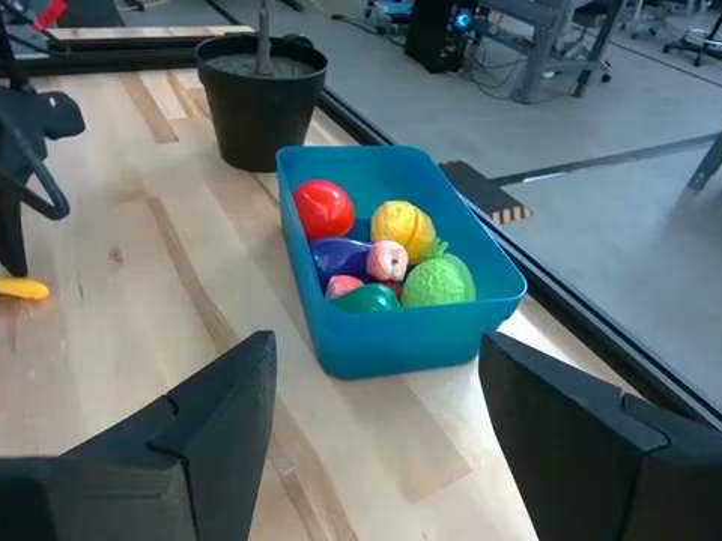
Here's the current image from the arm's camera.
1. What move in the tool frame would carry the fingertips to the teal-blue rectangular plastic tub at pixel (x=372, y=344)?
5 millimetres to the right; 82 millimetres down; 149 millimetres forward
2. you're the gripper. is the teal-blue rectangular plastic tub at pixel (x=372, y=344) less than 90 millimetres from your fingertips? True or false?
False
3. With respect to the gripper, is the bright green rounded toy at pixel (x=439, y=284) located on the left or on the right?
Right
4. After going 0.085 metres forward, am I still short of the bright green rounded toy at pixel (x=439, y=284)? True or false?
True
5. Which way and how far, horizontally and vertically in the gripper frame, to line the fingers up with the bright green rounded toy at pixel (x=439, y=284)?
50 millimetres to the right; 64 millimetres down
